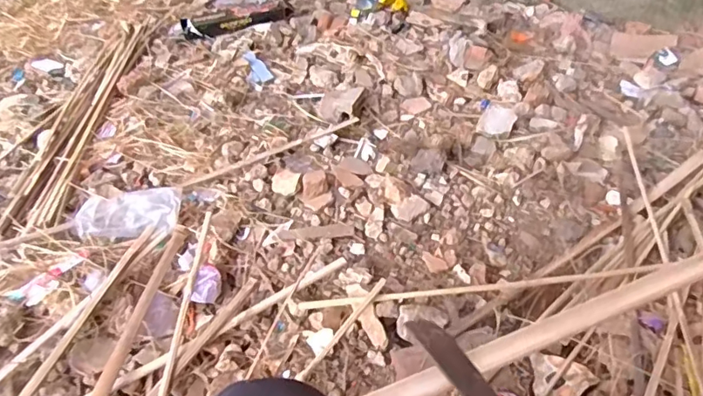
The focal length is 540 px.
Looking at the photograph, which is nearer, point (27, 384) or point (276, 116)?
point (27, 384)

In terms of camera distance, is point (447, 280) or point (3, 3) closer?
point (447, 280)

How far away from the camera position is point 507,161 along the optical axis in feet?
4.376

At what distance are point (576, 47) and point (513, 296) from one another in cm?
108.7

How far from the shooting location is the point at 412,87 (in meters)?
1.577

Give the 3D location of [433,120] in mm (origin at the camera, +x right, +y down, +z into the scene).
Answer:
(227, -213, 1475)

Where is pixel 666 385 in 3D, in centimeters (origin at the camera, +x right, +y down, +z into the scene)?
(53.3, 31.6, 90.5)

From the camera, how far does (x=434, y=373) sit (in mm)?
483

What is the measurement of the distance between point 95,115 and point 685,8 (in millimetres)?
1865

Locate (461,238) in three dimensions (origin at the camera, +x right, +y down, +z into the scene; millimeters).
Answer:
(242, 89, 1173)

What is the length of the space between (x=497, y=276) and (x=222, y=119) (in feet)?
2.665

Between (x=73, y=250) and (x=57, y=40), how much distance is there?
1.027 metres

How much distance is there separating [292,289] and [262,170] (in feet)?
1.171

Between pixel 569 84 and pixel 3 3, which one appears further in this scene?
pixel 3 3

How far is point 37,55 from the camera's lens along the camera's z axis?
1682mm

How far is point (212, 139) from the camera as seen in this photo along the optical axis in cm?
134.8

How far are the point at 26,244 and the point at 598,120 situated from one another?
1.403m

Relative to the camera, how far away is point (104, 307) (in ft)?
3.224

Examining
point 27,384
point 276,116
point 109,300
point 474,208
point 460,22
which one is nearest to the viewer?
point 27,384

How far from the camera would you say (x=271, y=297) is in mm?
1010

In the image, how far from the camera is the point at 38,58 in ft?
5.488

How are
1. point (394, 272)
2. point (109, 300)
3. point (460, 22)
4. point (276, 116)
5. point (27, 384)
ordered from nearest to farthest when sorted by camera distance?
1. point (27, 384)
2. point (109, 300)
3. point (394, 272)
4. point (276, 116)
5. point (460, 22)

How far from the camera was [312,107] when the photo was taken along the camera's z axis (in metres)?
1.495
